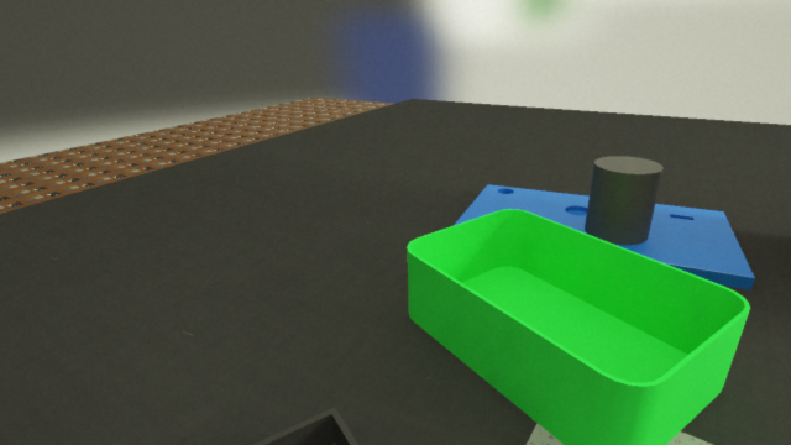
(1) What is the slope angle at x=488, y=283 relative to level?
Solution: 0°
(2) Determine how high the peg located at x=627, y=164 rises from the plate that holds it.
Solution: 0.049 m
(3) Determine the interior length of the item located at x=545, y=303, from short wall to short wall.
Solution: 0.126 m
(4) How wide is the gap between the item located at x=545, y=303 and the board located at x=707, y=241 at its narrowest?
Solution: 0.028 m
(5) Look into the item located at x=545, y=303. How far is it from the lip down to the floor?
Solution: 0.039 m
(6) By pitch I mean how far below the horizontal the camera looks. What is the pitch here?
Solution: 24°
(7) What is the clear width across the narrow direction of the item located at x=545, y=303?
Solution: 0.084 m
